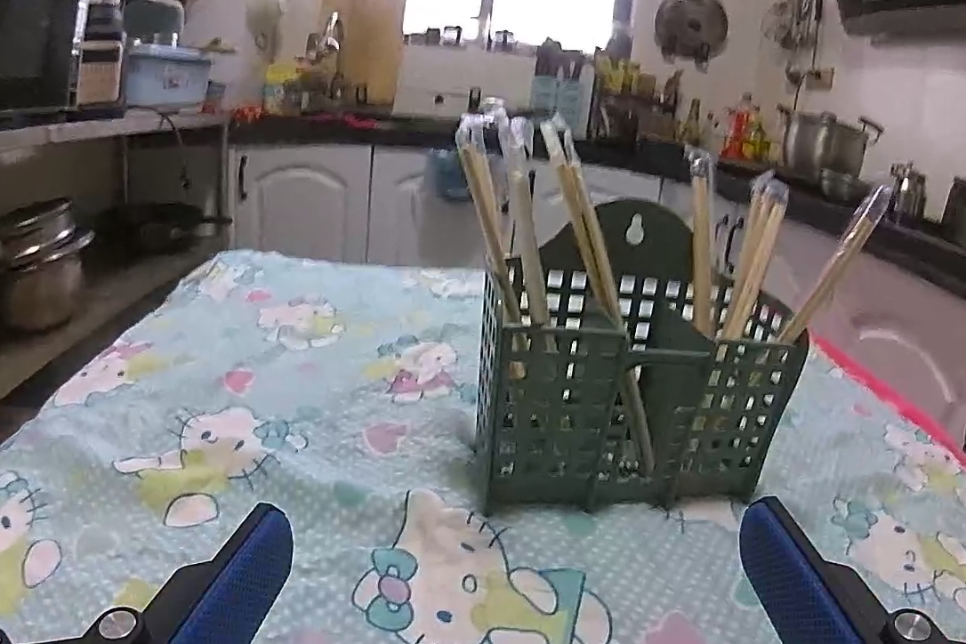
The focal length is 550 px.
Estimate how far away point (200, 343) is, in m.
0.419
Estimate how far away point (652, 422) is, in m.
0.286
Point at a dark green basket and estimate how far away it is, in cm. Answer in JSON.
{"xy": [551, 423], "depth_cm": 27.2}
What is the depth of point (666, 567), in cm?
25.4
